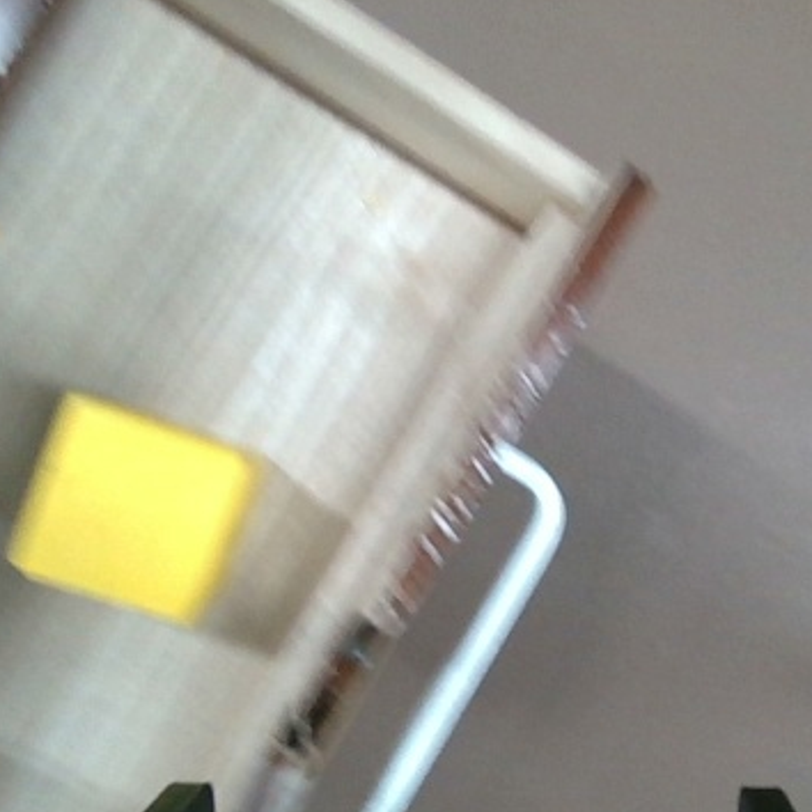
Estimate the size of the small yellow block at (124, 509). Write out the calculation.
Physical size: about 5.8 cm
Opposite edges: (34, 478), (233, 547)
Size in the image = sqrt((233 - 34)^2 + (547 - 478)^2) = 211 px
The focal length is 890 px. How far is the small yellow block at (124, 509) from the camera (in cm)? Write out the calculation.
Depth = focal length * physical size / size in the image = 890 * 5.8 / 211 = 24.5 cm
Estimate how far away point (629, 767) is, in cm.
43.4
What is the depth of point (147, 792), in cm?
29.4
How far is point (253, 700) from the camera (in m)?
0.284
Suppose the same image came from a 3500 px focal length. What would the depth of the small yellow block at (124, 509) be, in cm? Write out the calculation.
Depth = focal length * physical size / size in the image = 3500 * 5.8 / 211 = 96.2 cm
